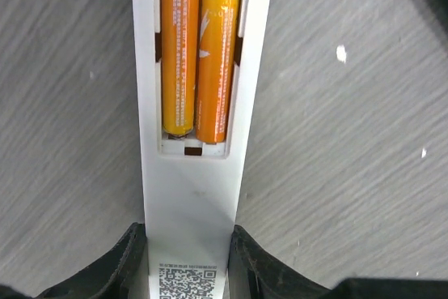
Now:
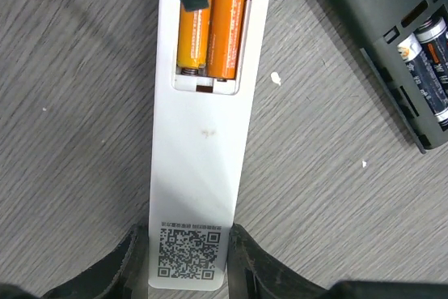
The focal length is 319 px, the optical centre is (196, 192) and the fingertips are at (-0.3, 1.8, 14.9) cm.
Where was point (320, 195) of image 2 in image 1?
[369, 182]
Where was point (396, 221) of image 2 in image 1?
[447, 215]
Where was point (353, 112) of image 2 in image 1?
[424, 95]
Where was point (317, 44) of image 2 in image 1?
[396, 16]
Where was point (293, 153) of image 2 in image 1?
[348, 136]
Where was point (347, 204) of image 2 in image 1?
[396, 193]
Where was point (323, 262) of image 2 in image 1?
[360, 248]
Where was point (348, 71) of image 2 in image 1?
[427, 48]
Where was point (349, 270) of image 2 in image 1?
[386, 258]
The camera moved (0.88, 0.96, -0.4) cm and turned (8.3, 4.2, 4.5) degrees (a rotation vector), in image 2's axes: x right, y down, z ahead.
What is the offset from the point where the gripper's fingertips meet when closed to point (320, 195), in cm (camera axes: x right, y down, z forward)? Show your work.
Same point in image 1: (369, 182)
Lens distortion: small
Without the rotation = (369, 182) rotated by (-8.3, -4.2, -4.5) degrees = (341, 216)
Disparity in x = 341 - 320 = 21 px
Pixels from centre = 341 - 196 = 145 px
Depth = (focal length · move right - pixels from centre · move ahead) / disparity = (319 · 0.88 - 145 · (-0.4)) / 21 = (280.72 - (-58)) / 21 = 338.72 / 21 = 16.1 cm
Right of the camera = (x - centre x) · depth / focal length = (320 - 196) · 16.1 / 319 = 6.3 cm
Down from the camera = (y - centre y) · depth / focal length = (195 - 192) · 16.1 / 319 = 0.2 cm
From the fingertips = (right, down, depth) - fingertips = (6.3, 0.2, 16.1) - (-0.3, 1.8, 14.9) = (6.6, -1.6, 1.2) cm
Would closing now pinch that exact spot? no
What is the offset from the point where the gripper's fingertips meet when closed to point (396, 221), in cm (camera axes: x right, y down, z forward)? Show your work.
Same point in image 1: (447, 215)
Lens distortion: small
Without the rotation = (447, 215) rotated by (-8.3, -4.2, -4.5) degrees = (417, 241)
Disparity in x = 417 - 396 = 21 px
Pixels from centre = 417 - 196 = 221 px
Depth = (focal length · move right - pixels from centre · move ahead) / disparity = (319 · 0.88 - 221 · (-0.4)) / 21 = (280.72 - (-88.4)) / 21 = 369.12 / 21 = 17.6 cm
Right of the camera ≈ 11.2 cm
Down from the camera ≈ 1.6 cm
From the fingertips = (right, down, depth) - fingertips = (11.2, 1.6, 17.6) - (-0.3, 1.8, 14.9) = (11.5, -0.2, 2.7) cm
Would closing now pinch that exact spot? no
